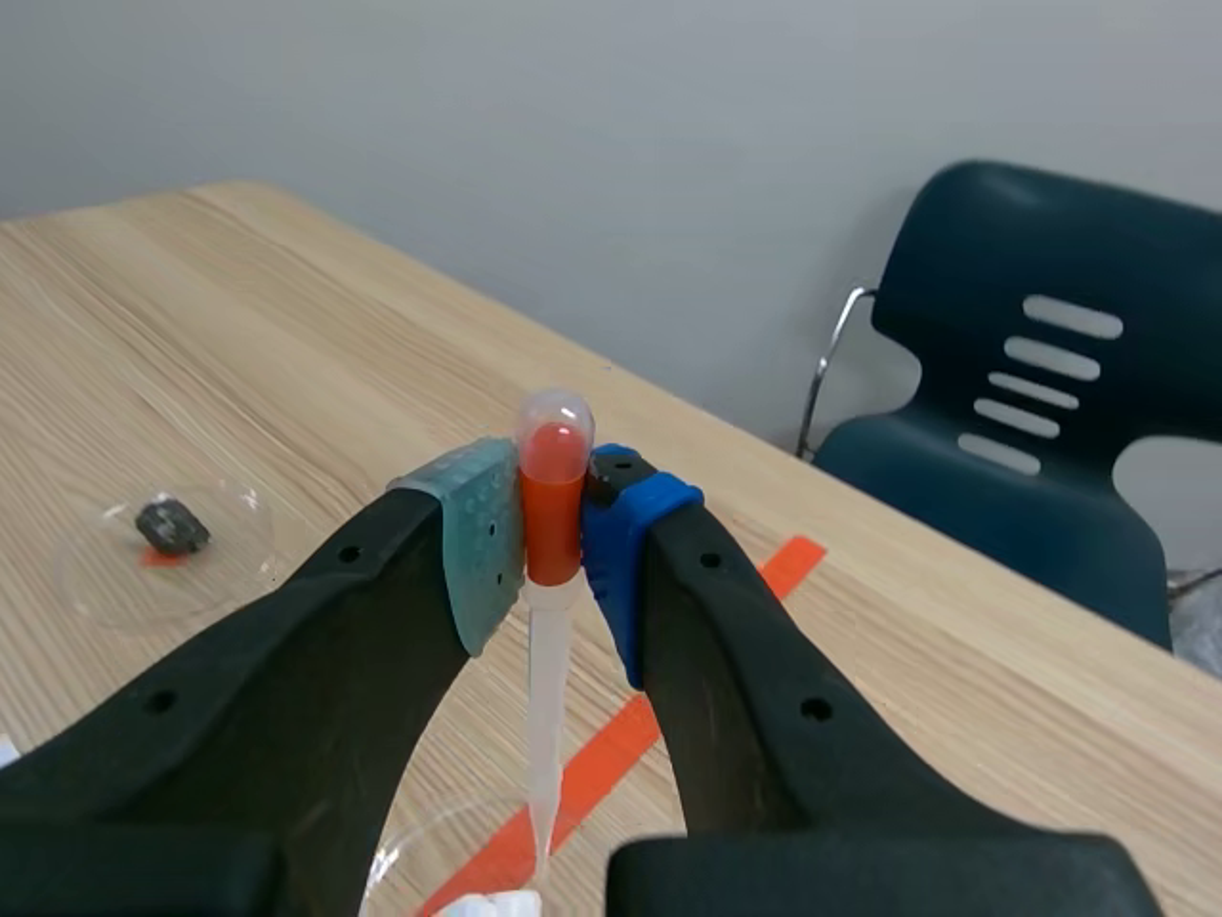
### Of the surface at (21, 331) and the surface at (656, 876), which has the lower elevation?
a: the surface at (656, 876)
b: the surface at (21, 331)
b

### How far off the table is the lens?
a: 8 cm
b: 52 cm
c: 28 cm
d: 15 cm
c

